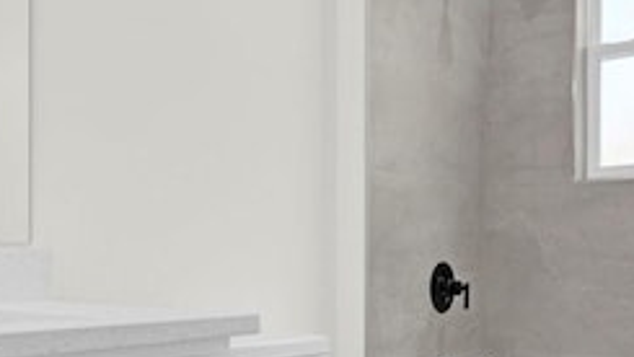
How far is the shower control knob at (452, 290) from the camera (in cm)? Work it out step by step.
Opposite edges: (444, 260), (444, 314)
Actual size ≈ 17.6 cm
Size in the image = 314 − 260 = 54 px
Focal length ≈ 790 px
Distance from the camera = focal length × actual size ÷ size in the image = 790 × 17.6 ÷ 54 = 257.5 cm
